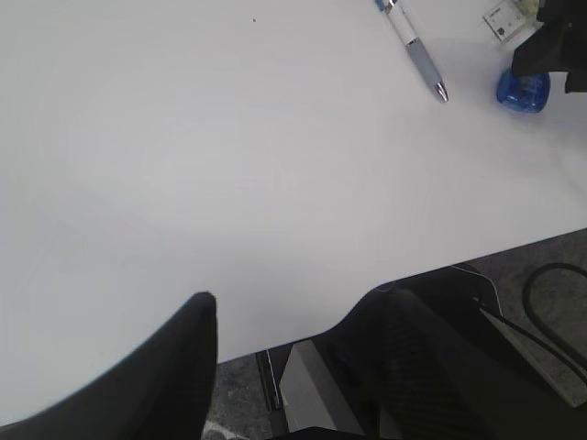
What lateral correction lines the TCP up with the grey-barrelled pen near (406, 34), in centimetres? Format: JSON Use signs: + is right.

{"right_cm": 8.6}

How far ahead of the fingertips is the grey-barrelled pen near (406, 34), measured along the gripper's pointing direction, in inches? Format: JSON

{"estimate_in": 11.4}

